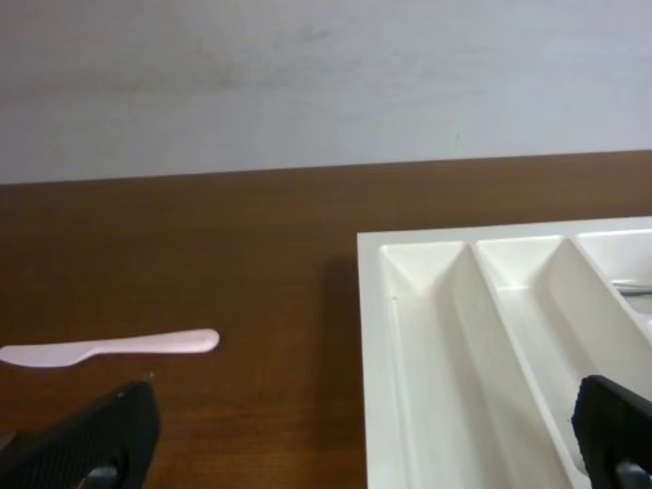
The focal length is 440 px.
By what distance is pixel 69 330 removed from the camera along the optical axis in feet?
1.261

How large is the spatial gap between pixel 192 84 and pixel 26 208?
25.9 cm

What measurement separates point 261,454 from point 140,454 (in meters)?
0.196

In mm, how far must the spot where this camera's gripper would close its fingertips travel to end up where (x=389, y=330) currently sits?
187

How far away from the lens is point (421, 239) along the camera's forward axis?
35.8cm

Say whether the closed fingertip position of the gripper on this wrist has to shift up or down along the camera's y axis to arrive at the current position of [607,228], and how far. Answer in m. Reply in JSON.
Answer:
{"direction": "up", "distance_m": 0.047}

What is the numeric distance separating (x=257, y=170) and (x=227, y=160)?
4.2cm

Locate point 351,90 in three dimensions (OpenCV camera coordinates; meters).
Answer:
(0.034, -0.199, 0.568)

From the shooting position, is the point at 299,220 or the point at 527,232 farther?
the point at 299,220

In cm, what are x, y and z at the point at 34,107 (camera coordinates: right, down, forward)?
(-37.1, -17.5, 60.1)

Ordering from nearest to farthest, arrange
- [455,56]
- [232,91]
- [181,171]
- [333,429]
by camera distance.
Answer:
[333,429] < [455,56] < [232,91] < [181,171]

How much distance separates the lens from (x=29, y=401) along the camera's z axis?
12.82 inches

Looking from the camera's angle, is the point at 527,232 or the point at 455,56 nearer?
the point at 527,232

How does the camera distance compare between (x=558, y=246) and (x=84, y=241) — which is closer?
(x=558, y=246)

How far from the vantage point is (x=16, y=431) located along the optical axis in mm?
306

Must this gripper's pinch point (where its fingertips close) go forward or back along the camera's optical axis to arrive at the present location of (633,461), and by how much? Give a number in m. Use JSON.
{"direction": "back", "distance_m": 0.024}

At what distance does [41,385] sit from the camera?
0.338 metres

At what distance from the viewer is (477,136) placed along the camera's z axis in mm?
587

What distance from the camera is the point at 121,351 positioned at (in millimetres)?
354

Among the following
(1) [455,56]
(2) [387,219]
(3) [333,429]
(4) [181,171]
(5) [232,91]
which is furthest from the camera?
(4) [181,171]

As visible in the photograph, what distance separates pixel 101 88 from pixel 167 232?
22.8 cm

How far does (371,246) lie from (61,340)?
261 millimetres

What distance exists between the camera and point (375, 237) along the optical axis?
1.203ft

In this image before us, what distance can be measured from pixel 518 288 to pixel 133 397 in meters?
0.345

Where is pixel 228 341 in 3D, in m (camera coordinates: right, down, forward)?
(-0.075, 0.076, 0.353)

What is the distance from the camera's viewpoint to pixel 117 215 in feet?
1.812

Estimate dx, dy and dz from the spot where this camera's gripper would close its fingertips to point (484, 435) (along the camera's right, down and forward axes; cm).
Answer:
(9.1, 8.7, 17.4)
